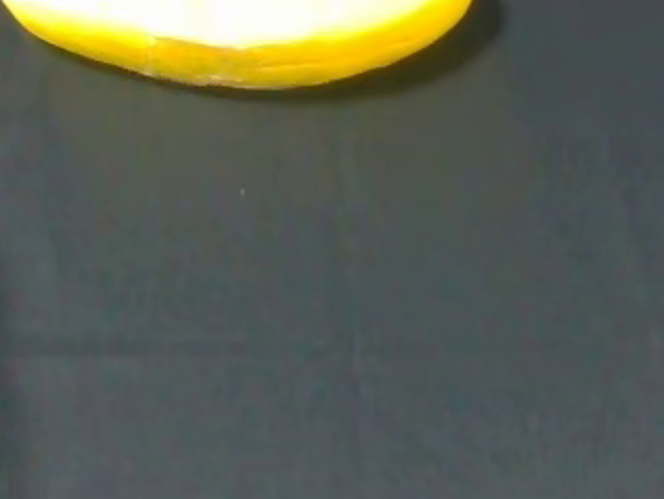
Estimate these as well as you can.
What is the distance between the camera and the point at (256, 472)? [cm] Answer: Somewhere near 39.6 cm.
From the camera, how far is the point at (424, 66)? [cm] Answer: Maybe 49.4 cm.
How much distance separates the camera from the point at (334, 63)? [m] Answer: Approximately 0.473 m.
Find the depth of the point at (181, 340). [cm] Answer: The depth is 42.6 cm.
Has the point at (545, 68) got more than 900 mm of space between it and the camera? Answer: no
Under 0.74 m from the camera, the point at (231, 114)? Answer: yes
